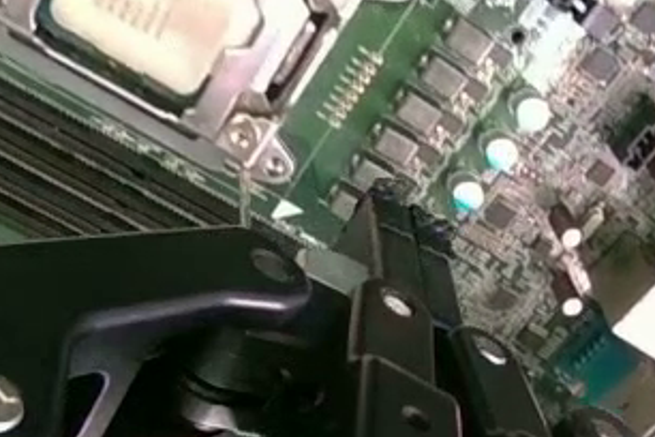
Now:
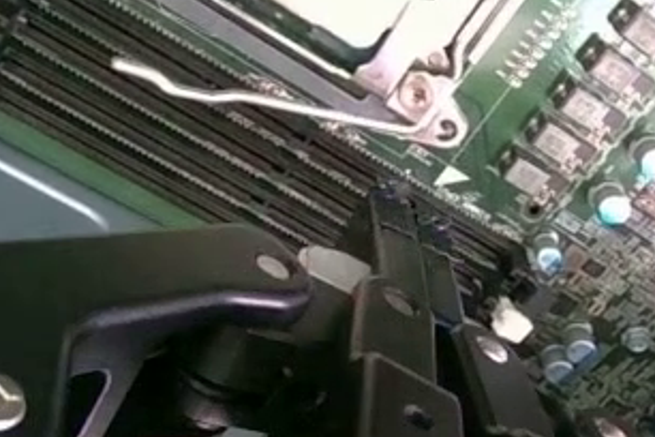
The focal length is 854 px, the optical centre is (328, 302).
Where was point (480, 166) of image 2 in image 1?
[312, 199]
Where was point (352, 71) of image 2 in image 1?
[179, 115]
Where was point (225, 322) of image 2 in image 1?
on the gripper
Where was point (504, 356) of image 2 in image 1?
on the gripper
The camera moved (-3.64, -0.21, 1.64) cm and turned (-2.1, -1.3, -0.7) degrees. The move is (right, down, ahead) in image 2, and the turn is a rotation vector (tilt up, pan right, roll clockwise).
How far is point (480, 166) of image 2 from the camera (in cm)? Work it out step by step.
Same point in image 1: (312, 199)
Lens distortion: small
With the camera's turn undone = (312, 199) rotated by (2.1, 1.3, 0.7) degrees = (333, 167)
Shift in x = 333 - 480 = -147 px
Pixels from centre = 333 - 328 = 5 px
Depth = (focal length × move right - pixels from centre × move ahead) / shift = (854 × (-3.64) - 5 × 1.64) / (-147) = (-3108.56 - 8.2) / (-147) = -3116.76 / (-147) = 21.2 cm
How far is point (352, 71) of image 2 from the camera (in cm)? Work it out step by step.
Same point in image 1: (179, 115)
Lens distortion: small
With the camera's turn undone = (179, 115) rotated by (2.1, 1.3, 0.7) degrees = (200, 81)
Shift in x = 200 - 352 = -152 px
Pixels from centre = 200 - 328 = -128 px
Depth = (focal length × move right - pixels from centre × move ahead) / shift = (854 × (-3.64) - (-128) × 1.64) / (-152) = (-3108.56 - (-209.92)) / (-152) = -2898.64 / (-152) = 19.1 cm
